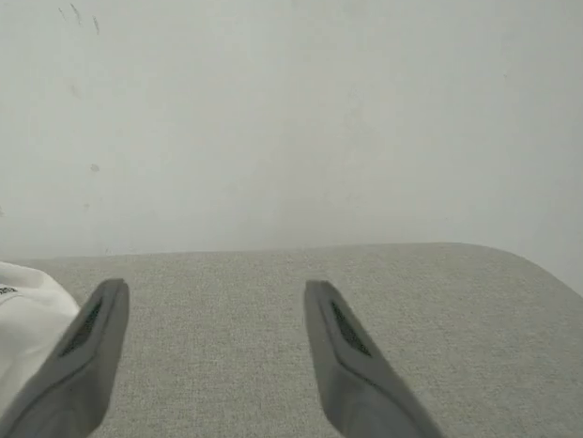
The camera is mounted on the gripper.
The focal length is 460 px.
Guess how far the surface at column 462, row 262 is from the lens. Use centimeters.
42.9
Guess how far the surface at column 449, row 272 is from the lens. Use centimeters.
40.7
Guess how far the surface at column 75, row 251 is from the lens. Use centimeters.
54.1
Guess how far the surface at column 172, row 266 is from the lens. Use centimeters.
38.9
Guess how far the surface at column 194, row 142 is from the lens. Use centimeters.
51.0
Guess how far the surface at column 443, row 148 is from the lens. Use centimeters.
55.2
